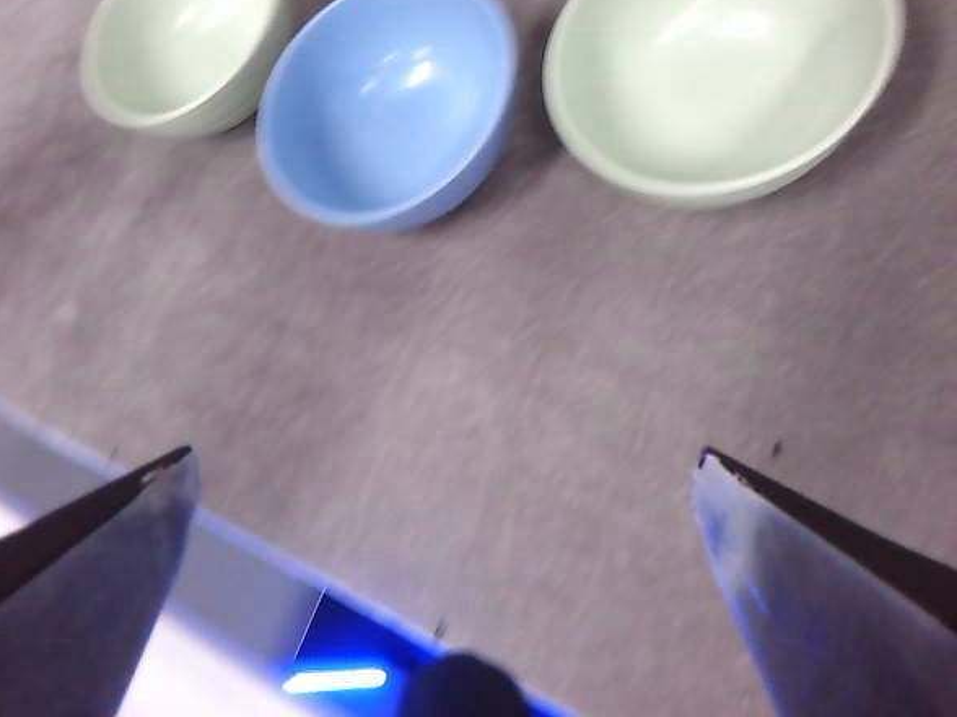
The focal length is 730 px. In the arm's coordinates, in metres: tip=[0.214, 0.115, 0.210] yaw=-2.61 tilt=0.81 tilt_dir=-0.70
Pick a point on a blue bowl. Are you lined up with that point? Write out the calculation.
Blue bowl: at (384, 95)
Going straight down, the gripper lands at: (602, 553)
Gap right in the image ≈ -0.103 m
Gap up in the image ≈ 0.249 m
Image right, in the arm's axes = (cos(yaw), sin(yaw)) = (cos(-2.61), sin(-2.61)) = (-0.862, -0.507)
Image up, in the arm's axes = (-sin(yaw), cos(yaw)) = (0.507, -0.862)
Move = gap right * image right + gap up * image up = -0.103 * (-0.862, -0.507) + 0.249 * (0.507, -0.862) = (0.215, -0.162) m
Goal = tip + move = (0.214, 0.115) + (0.215, -0.162) = (0.429, -0.047) m
Length of the move = sqrt(0.215^2 + (-0.162)^2) = 0.269 m
Lined up (within 0.02 m)? 0.269 >= 0.02, so no
